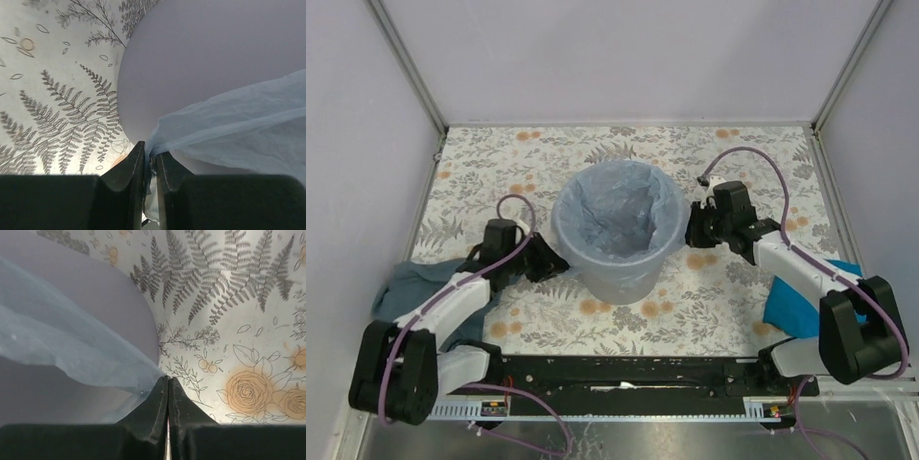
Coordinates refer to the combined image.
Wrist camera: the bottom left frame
Where along the depth axis is the point at (243,367), counting from the camera (metres)?
=> approximately 0.211 m
How far off is the point at (215,330) from whoever took this picture (metres)?
=> approximately 0.219 m
Range to the point at (223,323) (metres)?
=> approximately 0.215 m
